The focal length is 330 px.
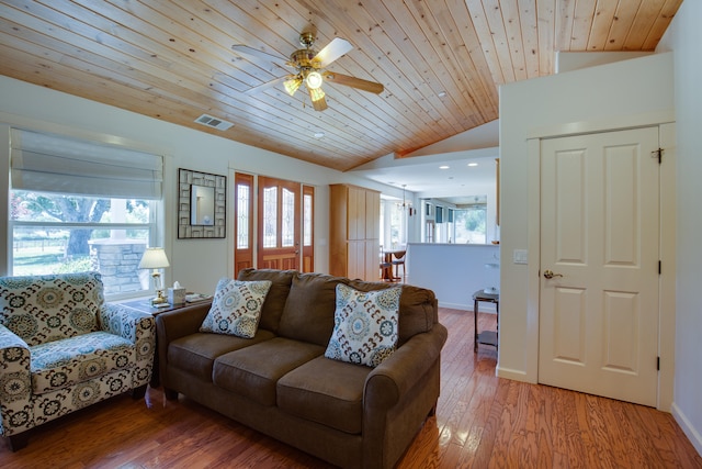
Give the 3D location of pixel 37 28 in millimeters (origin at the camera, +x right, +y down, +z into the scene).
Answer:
(-2034, -1339, 2172)

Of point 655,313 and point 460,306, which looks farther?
point 460,306

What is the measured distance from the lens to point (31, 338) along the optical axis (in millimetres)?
2273

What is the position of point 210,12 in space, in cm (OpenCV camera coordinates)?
(-96, -151, 228)

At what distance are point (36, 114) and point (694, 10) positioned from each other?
4.55 metres

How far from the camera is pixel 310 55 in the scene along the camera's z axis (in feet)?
7.69

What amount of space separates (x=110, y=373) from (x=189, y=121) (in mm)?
2589

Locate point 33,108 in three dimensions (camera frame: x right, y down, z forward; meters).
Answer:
(-2.53, -1.00, 2.66)

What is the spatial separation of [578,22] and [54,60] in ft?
12.7

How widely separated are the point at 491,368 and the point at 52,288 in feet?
11.7

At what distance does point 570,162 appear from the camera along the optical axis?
2533 mm

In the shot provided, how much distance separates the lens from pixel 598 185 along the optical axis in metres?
2.45

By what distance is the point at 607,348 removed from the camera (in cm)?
244

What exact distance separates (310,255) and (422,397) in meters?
3.94

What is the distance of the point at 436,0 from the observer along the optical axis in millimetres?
2373

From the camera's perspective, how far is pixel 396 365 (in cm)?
162

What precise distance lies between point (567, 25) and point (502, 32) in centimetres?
46

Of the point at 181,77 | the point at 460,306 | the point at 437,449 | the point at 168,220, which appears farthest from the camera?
the point at 460,306

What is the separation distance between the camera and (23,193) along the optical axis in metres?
2.72

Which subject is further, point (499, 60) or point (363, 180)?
point (363, 180)

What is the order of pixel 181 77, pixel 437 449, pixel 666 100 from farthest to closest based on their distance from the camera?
pixel 181 77, pixel 666 100, pixel 437 449

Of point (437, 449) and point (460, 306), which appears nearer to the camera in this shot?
point (437, 449)

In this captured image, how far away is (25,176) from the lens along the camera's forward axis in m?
2.65
